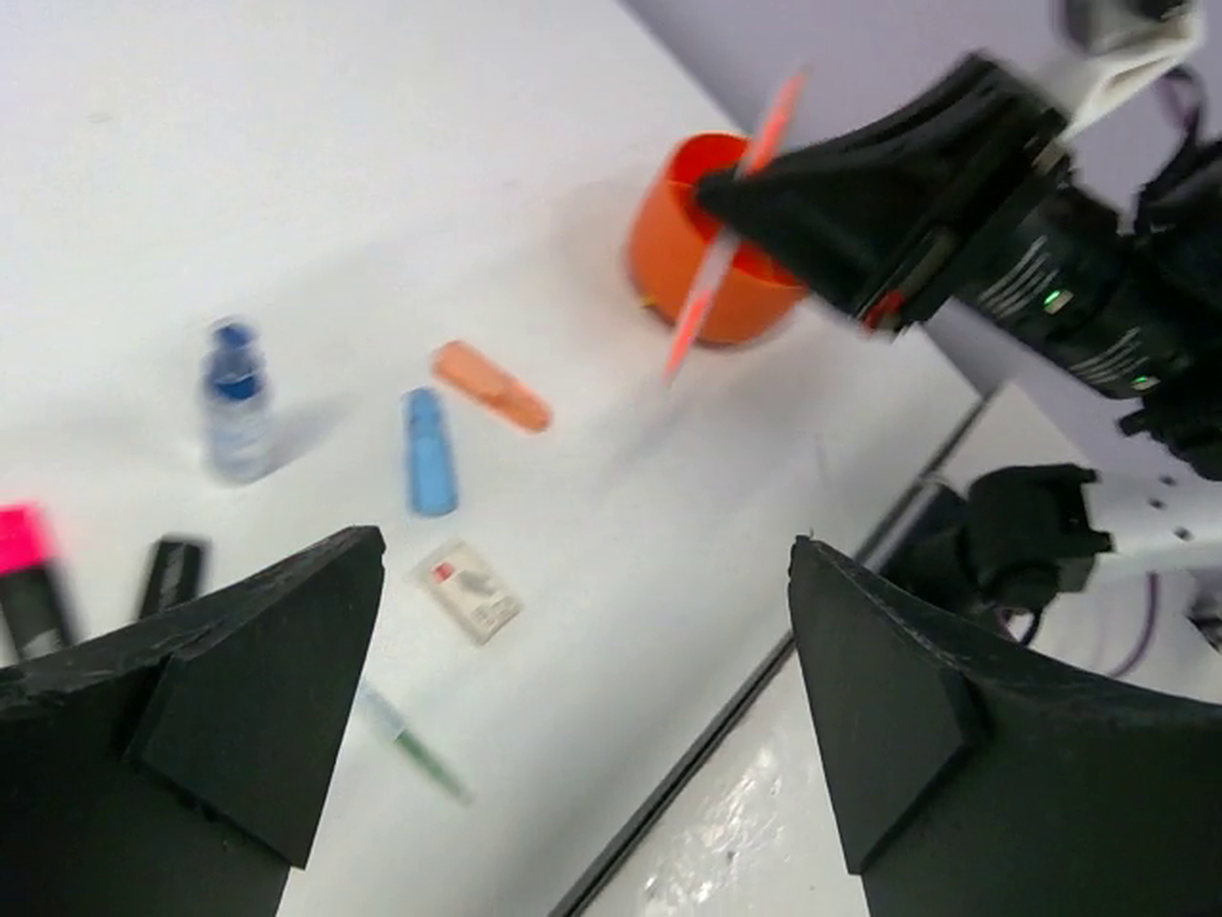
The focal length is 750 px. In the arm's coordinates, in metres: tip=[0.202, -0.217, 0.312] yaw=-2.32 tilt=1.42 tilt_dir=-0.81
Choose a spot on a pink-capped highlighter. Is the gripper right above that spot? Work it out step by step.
Pink-capped highlighter: pixel (31, 597)
Where the gripper would land: (371, 758)
Error right in the picture ≈ -0.167 m
Error up in the picture ≈ 0.056 m
Picture right, in the arm's axes = (cos(yaw), sin(yaw)) = (cos(-2.32), sin(-2.32)) = (-0.681, -0.732)
Picture up, in the arm's axes = (-sin(yaw), cos(yaw)) = (0.732, -0.681)
Move = error right × picture right + error up × picture up = -0.167 × (-0.681, -0.732) + 0.056 × (0.732, -0.681) = (0.155, 0.084) m
New position = tip + move = (0.202, -0.217) + (0.155, 0.084) = (0.357, -0.133) m
Length of the move = √(0.155² + 0.084²) = 0.176 m
Lined up (within 0.02 m)? 0.176 ≥ 0.02, so no
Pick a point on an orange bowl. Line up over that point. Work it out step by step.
Orange bowl: pixel (673, 230)
Where the gripper would land: (371, 758)
Error right in the picture ≈ 0.137 m
Error up in the picture ≈ 0.353 m
Picture right, in the arm's axes = (cos(yaw), sin(yaw)) = (cos(-2.32), sin(-2.32)) = (-0.681, -0.732)
Picture up, in the arm's axes = (-sin(yaw), cos(yaw)) = (0.732, -0.681)
Move = error right × picture right + error up × picture up = 0.137 × (-0.681, -0.732) + 0.353 × (0.732, -0.681) = (0.165, -0.341) m
New position = tip + move = (0.202, -0.217) + (0.165, -0.341) = (0.367, -0.558) m
Length of the move = √(0.165² + (-0.341)²) = 0.379 m
Lined up already (within 0.02 m)? 0.379 ≥ 0.02, so no
